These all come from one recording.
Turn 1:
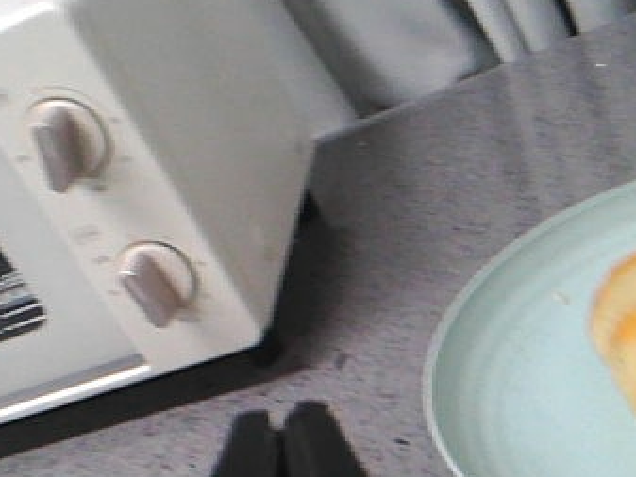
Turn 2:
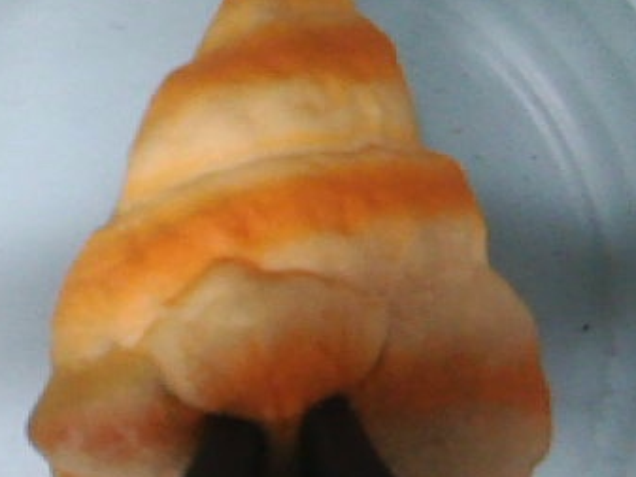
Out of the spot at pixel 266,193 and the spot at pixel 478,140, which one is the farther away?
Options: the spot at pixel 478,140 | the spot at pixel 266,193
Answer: the spot at pixel 478,140
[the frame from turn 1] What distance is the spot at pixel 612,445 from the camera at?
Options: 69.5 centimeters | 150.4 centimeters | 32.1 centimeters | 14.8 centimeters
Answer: 32.1 centimeters
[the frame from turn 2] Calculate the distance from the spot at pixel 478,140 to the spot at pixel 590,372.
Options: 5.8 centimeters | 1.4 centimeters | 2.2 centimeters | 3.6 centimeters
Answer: 5.8 centimeters
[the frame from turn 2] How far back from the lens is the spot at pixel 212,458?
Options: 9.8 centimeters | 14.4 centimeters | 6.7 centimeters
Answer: 9.8 centimeters
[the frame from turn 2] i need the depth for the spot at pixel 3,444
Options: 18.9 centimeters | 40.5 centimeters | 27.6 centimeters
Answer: 18.9 centimeters
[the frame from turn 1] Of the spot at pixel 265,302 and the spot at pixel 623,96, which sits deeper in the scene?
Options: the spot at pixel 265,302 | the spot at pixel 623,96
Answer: the spot at pixel 623,96
